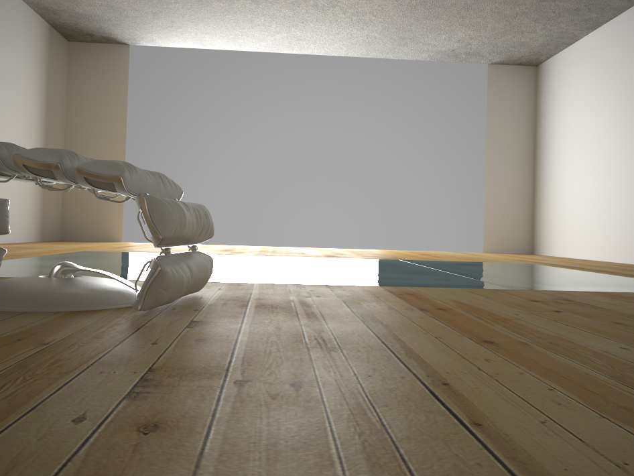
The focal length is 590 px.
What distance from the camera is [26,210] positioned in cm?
628

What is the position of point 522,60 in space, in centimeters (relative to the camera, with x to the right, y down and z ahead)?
(259, -224, 739)

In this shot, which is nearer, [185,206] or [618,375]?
[618,375]

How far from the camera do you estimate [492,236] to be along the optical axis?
7658 millimetres

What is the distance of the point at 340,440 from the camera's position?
25.6 inches

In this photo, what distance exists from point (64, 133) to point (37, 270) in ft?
16.7

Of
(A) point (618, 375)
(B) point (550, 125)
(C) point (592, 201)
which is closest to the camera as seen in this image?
(A) point (618, 375)

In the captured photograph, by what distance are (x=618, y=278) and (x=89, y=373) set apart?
3277mm

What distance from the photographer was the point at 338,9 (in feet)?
19.3

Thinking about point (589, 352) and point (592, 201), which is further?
point (592, 201)

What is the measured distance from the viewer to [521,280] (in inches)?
120

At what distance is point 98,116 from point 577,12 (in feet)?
18.2

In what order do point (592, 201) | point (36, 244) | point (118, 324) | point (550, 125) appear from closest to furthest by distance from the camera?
point (118, 324), point (36, 244), point (592, 201), point (550, 125)

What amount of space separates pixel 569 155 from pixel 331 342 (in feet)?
20.9

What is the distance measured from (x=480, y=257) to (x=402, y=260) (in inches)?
64.4

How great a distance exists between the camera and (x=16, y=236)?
19.9 feet

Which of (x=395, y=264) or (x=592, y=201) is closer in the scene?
(x=395, y=264)

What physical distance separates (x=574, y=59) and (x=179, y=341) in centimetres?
675

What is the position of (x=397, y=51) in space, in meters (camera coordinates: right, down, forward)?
(0.99, -2.29, 7.21)

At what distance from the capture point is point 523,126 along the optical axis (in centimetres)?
766

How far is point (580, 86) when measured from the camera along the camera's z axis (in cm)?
653

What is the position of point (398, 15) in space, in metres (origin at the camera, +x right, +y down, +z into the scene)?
(0.83, -2.28, 6.00)

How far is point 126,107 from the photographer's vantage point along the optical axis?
7324 mm
